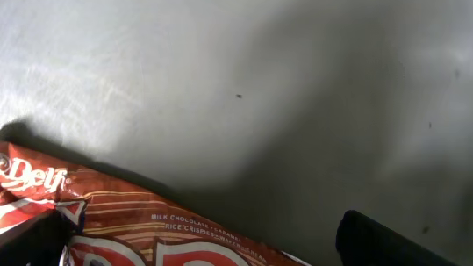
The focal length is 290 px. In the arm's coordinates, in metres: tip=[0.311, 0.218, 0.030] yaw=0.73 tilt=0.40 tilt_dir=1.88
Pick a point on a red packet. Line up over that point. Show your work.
Red packet: pixel (135, 240)
Where the gripper would land: (195, 225)
Gap right in the picture ≈ -0.019 m
Gap up in the picture ≈ -0.003 m
Picture right, in the arm's axes = (cos(yaw), sin(yaw)) = (cos(0.73), sin(0.73)) = (0.745, 0.667)
Picture up, in the arm's axes = (-sin(yaw), cos(yaw)) = (-0.667, 0.745)
Move = gap right · picture right + gap up · picture up = -0.019 · (0.745, 0.667) + (-0.003) · (-0.667, 0.745) = (-0.012, -0.015) m
Target = tip + move = (0.311, 0.218) + (-0.012, -0.015) = (0.299, 0.203) m
Length of the move = √((-0.012)² + (-0.015)²) = 0.019 m
Lined up before moving (within 0.02 m)? 0.019 < 0.02, so yes
